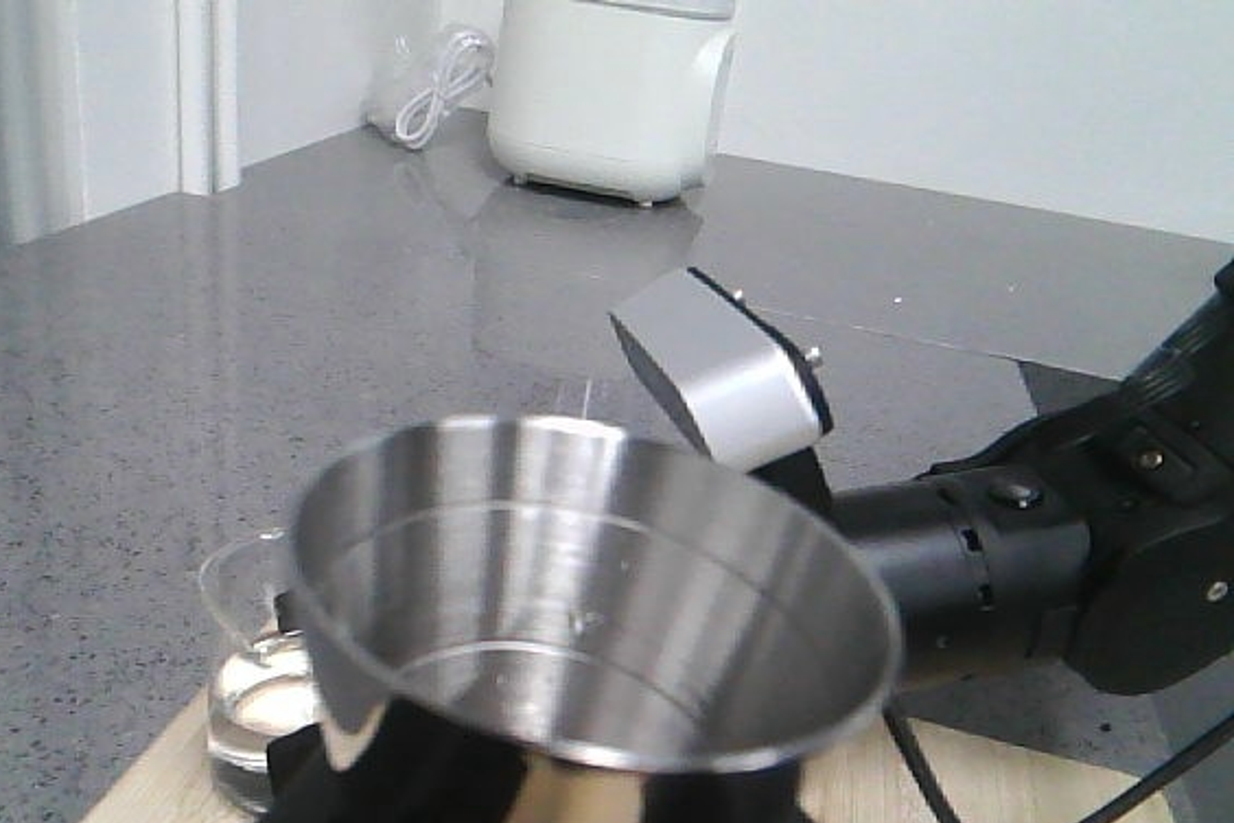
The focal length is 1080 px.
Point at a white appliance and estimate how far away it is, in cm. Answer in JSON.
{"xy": [609, 86], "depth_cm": 92.5}
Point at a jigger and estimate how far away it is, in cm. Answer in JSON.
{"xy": [589, 640], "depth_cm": 10.6}
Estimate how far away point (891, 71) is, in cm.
119.3
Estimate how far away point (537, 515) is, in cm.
10.3
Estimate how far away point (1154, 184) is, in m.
1.185
